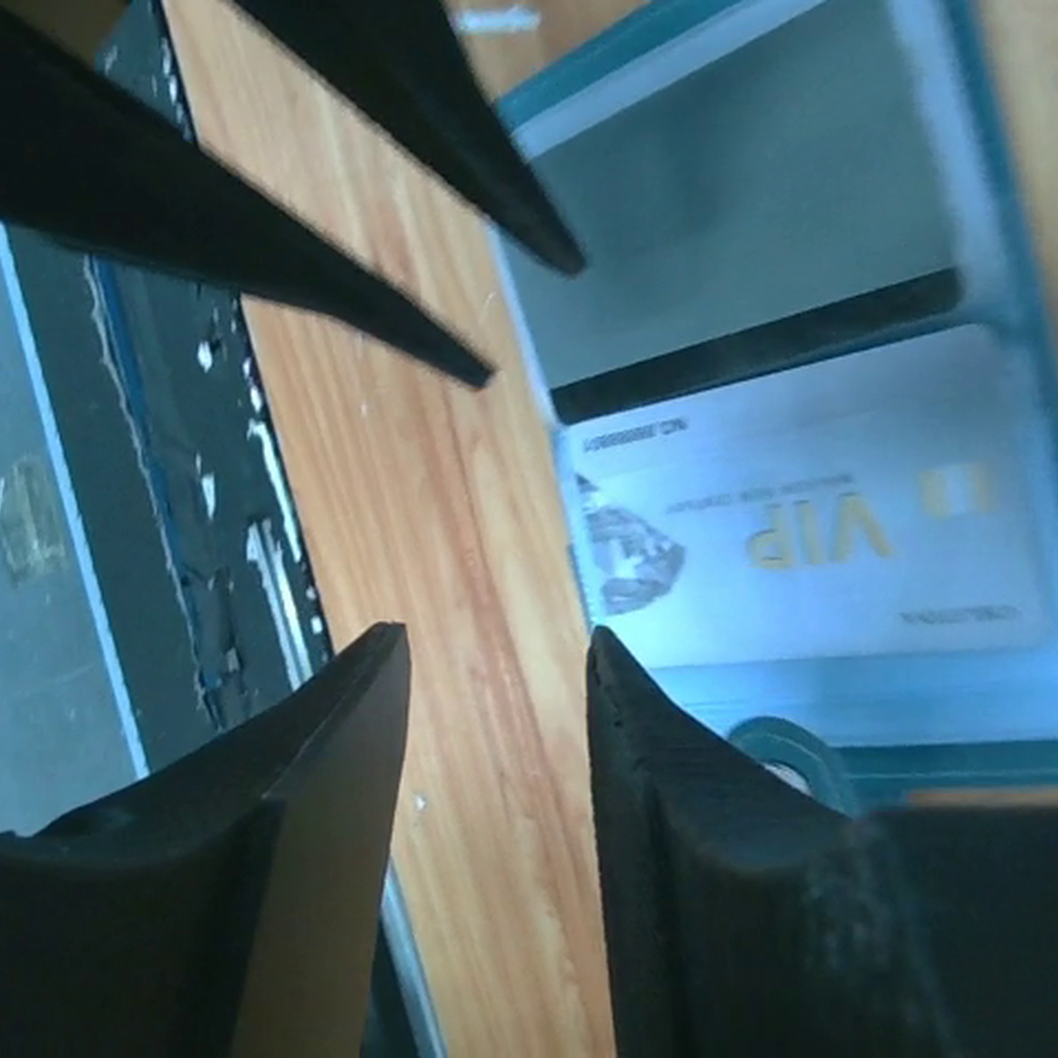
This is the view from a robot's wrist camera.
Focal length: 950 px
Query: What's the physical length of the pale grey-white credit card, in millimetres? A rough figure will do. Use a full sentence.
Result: Along its longest axis, the pale grey-white credit card measures 85 mm.
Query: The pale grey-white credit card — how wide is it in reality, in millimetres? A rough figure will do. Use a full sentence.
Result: The true width of the pale grey-white credit card is 54 mm.
